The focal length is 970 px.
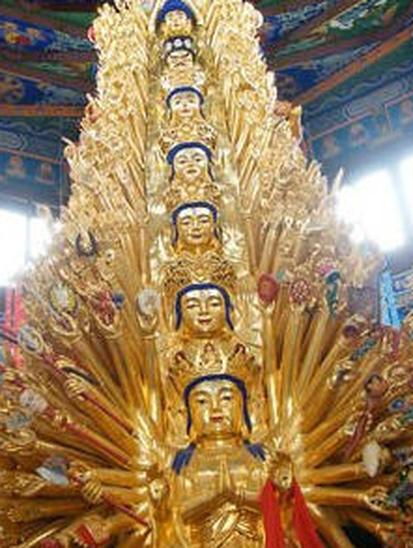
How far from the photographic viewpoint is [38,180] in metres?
9.90

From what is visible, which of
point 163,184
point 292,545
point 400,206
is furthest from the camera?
point 400,206

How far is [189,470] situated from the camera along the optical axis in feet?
14.9

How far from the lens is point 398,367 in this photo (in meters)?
4.67

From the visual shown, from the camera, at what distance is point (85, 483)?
14.0 feet

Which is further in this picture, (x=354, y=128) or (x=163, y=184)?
(x=354, y=128)

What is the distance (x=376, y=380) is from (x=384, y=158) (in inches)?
210

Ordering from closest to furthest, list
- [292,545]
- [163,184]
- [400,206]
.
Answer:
[292,545], [163,184], [400,206]

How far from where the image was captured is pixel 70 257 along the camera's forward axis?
5.31 metres

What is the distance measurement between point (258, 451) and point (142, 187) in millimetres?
1792

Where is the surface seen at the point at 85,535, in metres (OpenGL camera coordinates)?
(-0.52, -1.11, -4.22)

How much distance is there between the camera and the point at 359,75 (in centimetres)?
981

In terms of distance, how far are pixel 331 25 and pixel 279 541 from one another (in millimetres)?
6694

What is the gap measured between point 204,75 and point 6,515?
121 inches

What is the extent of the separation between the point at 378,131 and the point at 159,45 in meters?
3.74

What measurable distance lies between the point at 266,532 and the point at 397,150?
5.98 meters

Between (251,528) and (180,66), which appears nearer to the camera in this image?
(251,528)

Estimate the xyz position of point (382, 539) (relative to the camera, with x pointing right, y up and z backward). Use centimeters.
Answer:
(76, -115, -432)

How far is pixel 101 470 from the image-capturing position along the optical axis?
443cm

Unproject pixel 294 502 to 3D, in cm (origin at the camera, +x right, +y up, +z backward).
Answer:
(38, -98, -428)

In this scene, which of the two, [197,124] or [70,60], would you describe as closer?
[197,124]

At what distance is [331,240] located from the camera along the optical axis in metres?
5.31

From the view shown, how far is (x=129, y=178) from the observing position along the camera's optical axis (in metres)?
5.66
